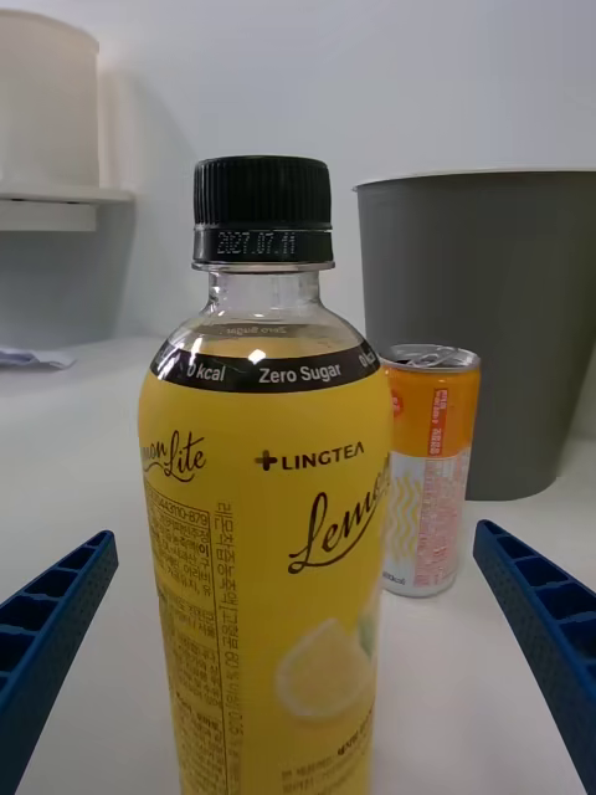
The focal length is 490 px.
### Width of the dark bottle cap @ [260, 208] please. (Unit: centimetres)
That'd be about 2.2 centimetres.

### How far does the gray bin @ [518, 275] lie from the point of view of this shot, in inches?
It's 12.0 inches away.

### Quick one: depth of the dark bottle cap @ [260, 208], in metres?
I'd say 0.104 metres.

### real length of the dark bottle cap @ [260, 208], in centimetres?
I'd put the dark bottle cap @ [260, 208] at 3.1 centimetres.

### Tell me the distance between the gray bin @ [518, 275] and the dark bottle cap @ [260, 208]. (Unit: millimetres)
It comes to 251 millimetres.

